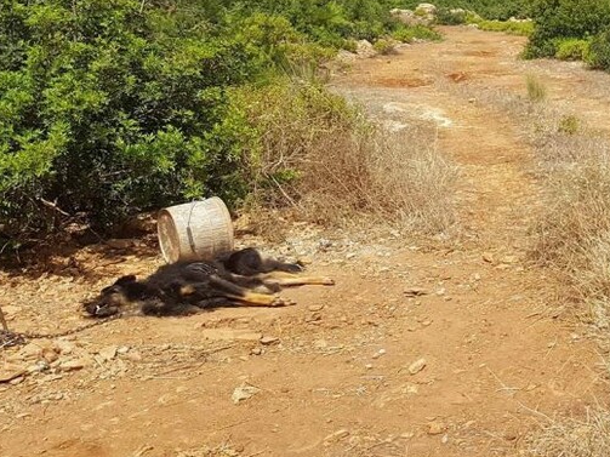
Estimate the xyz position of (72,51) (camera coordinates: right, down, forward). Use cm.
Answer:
(-170, -129, 613)

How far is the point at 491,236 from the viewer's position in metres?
6.16

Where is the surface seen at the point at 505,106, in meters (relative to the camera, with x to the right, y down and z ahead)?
(2.70, -1.65, 11.18)

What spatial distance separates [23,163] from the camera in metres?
5.25

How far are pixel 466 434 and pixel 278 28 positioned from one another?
12.0 meters

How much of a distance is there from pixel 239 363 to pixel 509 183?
13.1 ft

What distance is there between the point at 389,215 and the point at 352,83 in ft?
27.8

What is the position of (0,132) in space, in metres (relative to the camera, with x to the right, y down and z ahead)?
(-2.02, -0.64, 5.59)

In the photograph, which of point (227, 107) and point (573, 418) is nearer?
point (573, 418)

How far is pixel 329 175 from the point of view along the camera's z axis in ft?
22.9

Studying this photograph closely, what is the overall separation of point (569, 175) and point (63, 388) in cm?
356

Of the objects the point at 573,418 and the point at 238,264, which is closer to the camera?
the point at 573,418

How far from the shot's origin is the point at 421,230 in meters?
6.23

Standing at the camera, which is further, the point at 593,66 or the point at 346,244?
the point at 593,66

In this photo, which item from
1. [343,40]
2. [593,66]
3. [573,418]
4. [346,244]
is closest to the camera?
[573,418]

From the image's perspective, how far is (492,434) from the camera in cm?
364

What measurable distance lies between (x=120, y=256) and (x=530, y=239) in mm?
3006

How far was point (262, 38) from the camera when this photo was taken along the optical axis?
45.7 feet

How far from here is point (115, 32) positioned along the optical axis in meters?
6.60

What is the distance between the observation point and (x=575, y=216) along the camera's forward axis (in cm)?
521

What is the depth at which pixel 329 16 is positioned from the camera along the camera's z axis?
61.3 feet

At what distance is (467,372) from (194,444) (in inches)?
56.8

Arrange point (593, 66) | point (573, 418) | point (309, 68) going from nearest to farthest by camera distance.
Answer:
point (573, 418), point (309, 68), point (593, 66)
